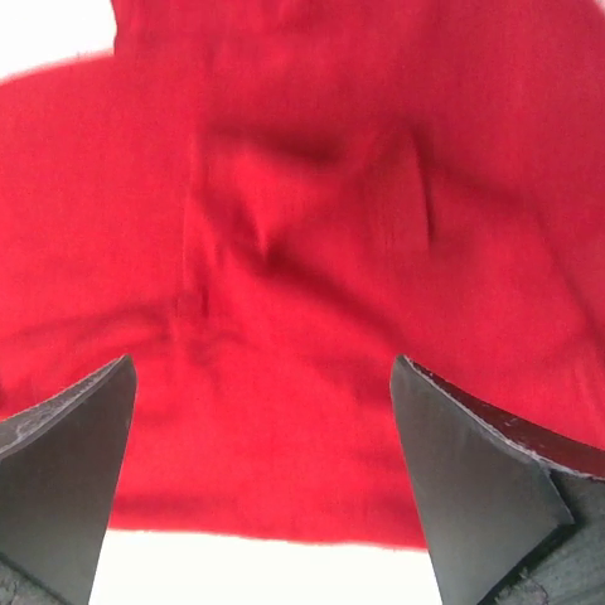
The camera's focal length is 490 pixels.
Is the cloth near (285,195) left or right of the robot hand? right
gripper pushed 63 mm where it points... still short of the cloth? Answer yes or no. Yes.
